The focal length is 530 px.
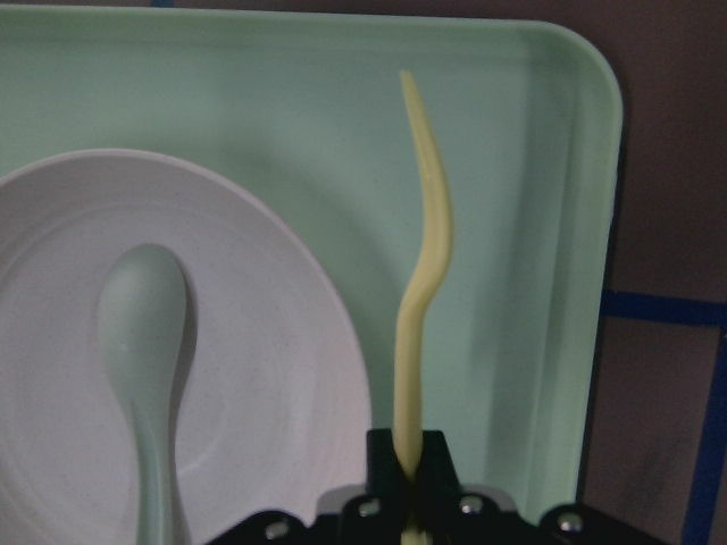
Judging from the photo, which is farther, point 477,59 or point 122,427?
point 122,427

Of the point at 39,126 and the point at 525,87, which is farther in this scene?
the point at 39,126

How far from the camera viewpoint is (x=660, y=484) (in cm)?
20.4

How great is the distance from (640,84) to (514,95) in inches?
1.82

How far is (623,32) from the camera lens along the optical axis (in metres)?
0.20

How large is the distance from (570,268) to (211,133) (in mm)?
153

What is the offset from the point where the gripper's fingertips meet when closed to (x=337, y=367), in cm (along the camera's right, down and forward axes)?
(-2.3, -2.2, 4.1)

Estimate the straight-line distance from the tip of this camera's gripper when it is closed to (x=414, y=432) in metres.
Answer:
0.02

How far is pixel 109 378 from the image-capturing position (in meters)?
0.21

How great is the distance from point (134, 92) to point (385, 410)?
168mm

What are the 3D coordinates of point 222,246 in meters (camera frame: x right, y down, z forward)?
(-0.057, -0.011, 0.212)

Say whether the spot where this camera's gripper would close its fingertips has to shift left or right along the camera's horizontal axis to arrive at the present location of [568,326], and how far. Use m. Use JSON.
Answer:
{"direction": "right", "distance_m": 0.066}

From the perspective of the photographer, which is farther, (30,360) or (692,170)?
(30,360)

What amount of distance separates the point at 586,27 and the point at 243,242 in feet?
0.50

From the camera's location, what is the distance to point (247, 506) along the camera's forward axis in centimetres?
22.0

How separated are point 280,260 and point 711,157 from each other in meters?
0.17

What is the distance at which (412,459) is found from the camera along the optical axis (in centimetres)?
14.0

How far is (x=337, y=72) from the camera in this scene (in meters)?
0.21

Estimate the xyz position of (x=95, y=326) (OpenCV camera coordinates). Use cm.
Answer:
(-11.5, 2.2, 22.5)

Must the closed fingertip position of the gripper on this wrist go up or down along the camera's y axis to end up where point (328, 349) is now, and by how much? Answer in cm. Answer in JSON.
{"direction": "up", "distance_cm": 2.9}

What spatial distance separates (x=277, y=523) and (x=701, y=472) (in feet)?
0.58

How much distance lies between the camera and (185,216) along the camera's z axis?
0.21m

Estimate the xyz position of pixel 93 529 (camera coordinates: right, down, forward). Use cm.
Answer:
(-12.0, 11.3, 23.2)

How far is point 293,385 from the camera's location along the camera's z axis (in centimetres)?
21.4

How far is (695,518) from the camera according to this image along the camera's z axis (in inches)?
7.99
